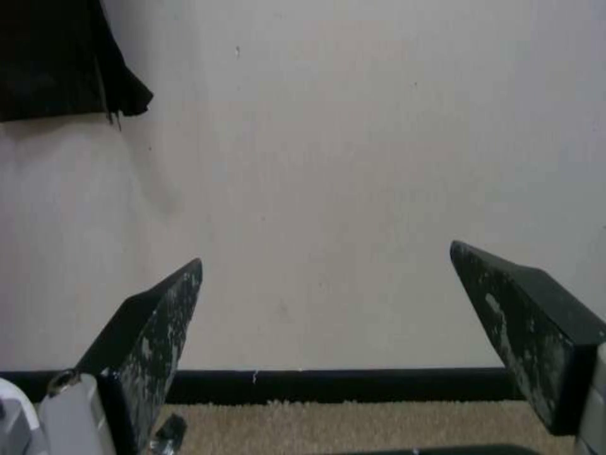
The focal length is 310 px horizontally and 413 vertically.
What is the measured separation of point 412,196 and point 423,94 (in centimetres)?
11.3

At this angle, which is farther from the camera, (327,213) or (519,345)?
(327,213)

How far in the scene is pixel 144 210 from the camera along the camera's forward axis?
460 mm

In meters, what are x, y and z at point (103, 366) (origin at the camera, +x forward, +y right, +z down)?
(0.073, -0.047, 0.024)

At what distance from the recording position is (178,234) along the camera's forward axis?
475 millimetres

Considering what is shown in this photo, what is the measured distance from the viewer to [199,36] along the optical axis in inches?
15.34

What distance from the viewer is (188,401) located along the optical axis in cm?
56.4

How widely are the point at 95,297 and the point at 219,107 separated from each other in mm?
319

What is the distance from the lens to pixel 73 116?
0.411 meters

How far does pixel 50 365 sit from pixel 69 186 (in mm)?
269

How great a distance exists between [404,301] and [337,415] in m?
0.200

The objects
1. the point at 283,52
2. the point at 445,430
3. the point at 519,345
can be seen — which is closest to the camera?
the point at 519,345

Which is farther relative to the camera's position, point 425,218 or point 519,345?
point 425,218

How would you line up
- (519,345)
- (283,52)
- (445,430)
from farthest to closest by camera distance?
(445,430) > (283,52) > (519,345)

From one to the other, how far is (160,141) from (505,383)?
2.254 feet

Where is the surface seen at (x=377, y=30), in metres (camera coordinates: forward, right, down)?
(0.397, 0.097, -0.194)

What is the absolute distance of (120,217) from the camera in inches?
18.19

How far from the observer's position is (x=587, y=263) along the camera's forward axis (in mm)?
518

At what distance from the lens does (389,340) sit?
55.6cm

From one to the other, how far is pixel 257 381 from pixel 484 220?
438 mm

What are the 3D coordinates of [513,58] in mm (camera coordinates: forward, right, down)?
(414, 285, -175)

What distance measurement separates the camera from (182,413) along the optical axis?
549 mm
